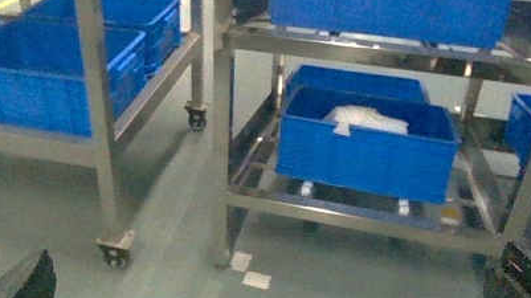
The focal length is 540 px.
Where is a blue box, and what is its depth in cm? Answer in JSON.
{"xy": [405, 167], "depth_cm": 128.8}
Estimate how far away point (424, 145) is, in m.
1.252
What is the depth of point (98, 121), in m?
1.222
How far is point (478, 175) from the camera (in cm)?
159.1
